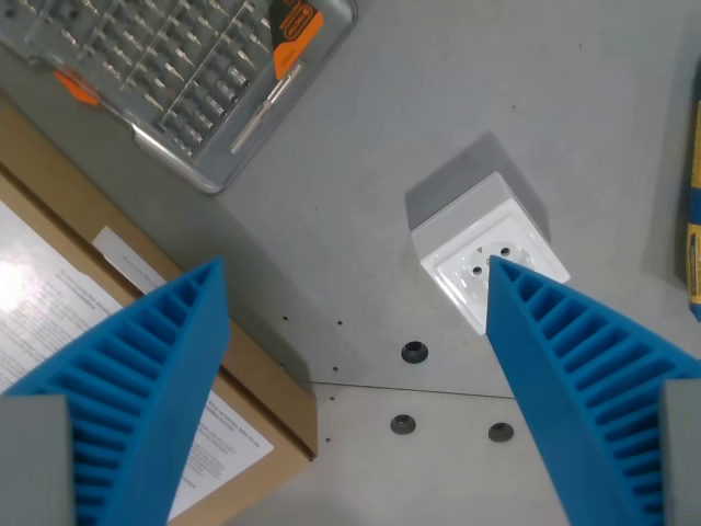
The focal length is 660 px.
Let me know the depth of the cardboard box @ (x=77, y=285). Report lengths in m. Tell me briefly.
Looking through the camera, the cardboard box @ (x=77, y=285) is about 0.357 m away.
Distance of the grey table @ (x=362, y=143) from the lens, in m? Tell me briefly.
Measured from the camera, the grey table @ (x=362, y=143) is 0.383 m away.
Let me know the depth of pixel (x=491, y=351). Report lengths in m. Tell me briefly.
The z-distance from the camera to pixel (x=491, y=351) is 0.448 m.
